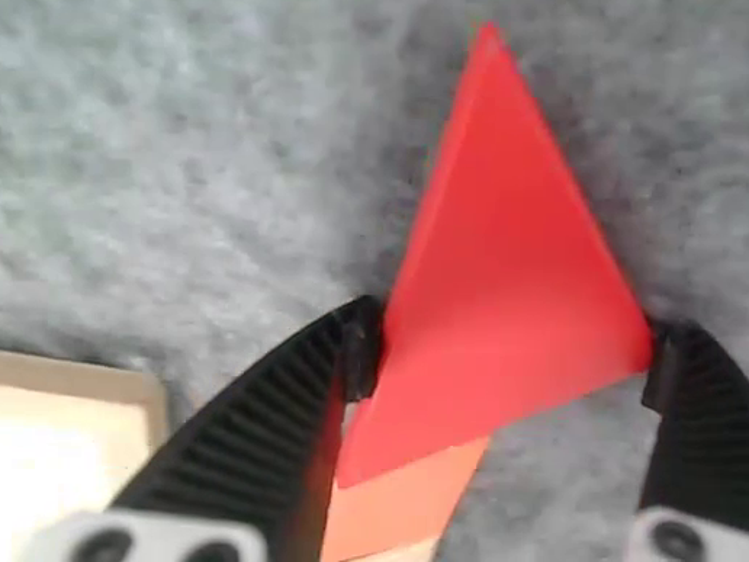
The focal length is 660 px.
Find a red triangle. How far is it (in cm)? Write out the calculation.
Location: (514, 318)
Opposite edges: (407, 252), (647, 332)
Size in pixels = √((647 − 407)² + (332 − 252)²) = 253 px
Actual size ≈ 4.4 cm
Distance from the camera = focal length × actual size / size in pixels = 660 × 4.4 / 253 = 11.5 cm
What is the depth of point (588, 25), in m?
0.090
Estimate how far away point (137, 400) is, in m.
0.128
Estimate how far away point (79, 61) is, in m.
0.098
